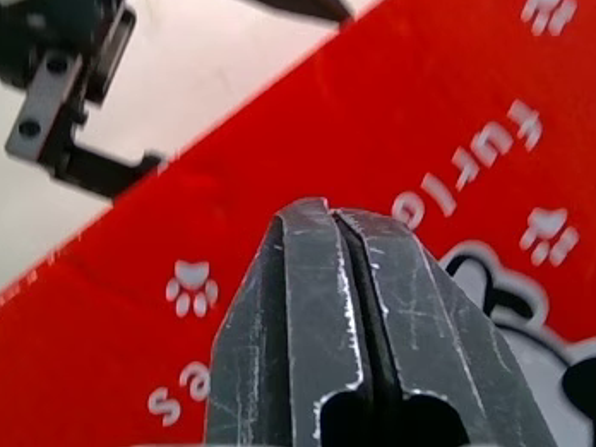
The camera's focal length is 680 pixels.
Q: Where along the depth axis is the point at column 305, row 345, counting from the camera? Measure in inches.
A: 2.5 in.
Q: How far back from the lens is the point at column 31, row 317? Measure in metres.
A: 0.146 m.
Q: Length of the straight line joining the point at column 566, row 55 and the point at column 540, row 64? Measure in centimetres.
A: 0.6 cm.
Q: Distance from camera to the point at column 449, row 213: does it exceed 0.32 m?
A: Nope.
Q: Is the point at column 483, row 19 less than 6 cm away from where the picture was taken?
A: Nope.
